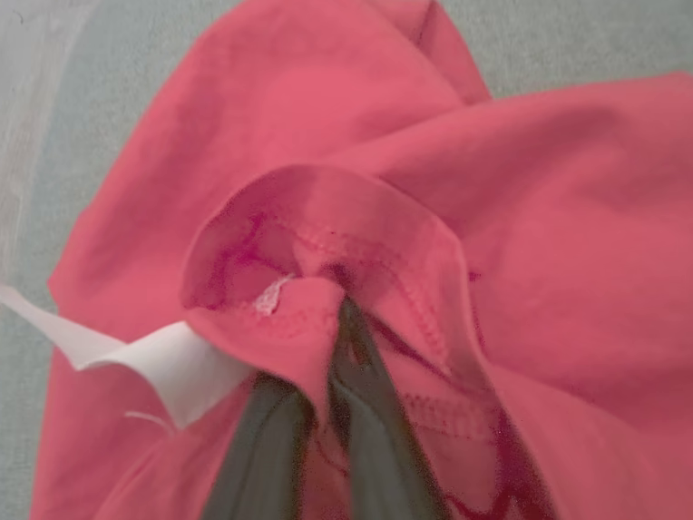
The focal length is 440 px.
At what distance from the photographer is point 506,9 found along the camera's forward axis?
18.4 cm

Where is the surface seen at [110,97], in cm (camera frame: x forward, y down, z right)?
(21.2, -8.0, -11.6)

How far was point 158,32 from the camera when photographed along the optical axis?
0.720ft

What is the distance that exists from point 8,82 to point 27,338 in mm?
789

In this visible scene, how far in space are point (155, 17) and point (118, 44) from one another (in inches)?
0.95

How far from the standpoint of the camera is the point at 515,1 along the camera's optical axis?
7.28 inches

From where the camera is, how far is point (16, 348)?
0.560 ft

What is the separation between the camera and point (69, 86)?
0.23 metres

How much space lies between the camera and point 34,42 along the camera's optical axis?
74.6 centimetres

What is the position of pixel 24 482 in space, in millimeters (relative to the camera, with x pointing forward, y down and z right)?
(150, 82, -118)

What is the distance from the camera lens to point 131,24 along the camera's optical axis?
9.03 inches

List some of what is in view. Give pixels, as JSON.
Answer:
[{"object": "garment", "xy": [601, 225]}, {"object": "white label", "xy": [167, 361]}]

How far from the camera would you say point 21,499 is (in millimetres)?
149
